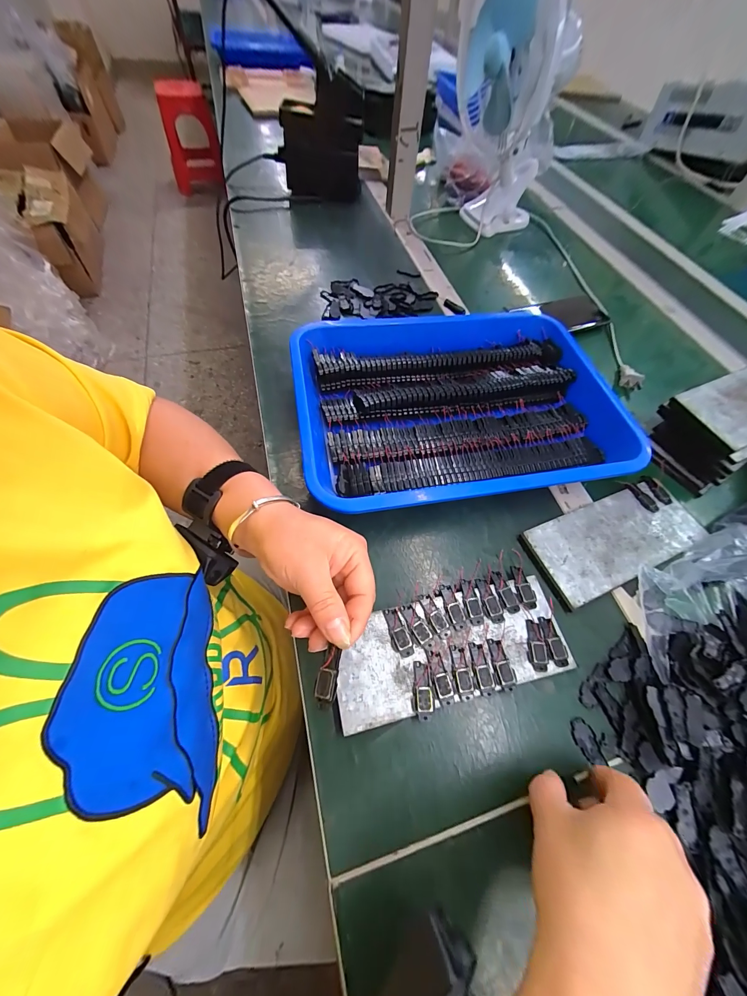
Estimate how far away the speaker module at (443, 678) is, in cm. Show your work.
Edges: (434, 652), (447, 703)
Real size ≈ 4.2 cm
Apparent size = √((447 − 434)² + (703 − 652)²) = 53 px
Focal length ≈ 330 px
Depth = focal length × real size ÷ apparent size = 330 × 4.2 ÷ 53 = 26.2 cm
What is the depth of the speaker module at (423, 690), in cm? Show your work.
Edges: (419, 662), (425, 718)
Real size ≈ 4.4 cm
Apparent size = √((425 − 419)² + (718 − 662)²) = 56 px
Depth = focal length × real size ÷ apparent size = 330 × 4.4 ÷ 56 = 25.9 cm
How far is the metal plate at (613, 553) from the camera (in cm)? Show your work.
Edges: (546, 577), (682, 505)
Real size ≈ 15.7 cm
Apparent size = √((682 − 546)² + (577 − 505)²) = 154 px
Depth = focal length × real size ÷ apparent size = 330 × 15.7 ÷ 154 = 33.6 cm
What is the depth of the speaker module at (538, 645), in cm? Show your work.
Edges: (531, 619), (540, 671)
Real size ≈ 4.5 cm
Apparent size = √((540 − 531)² + (671 − 619)²) = 53 px
Depth = focal length × real size ÷ apparent size = 330 × 4.5 ÷ 53 = 28.0 cm
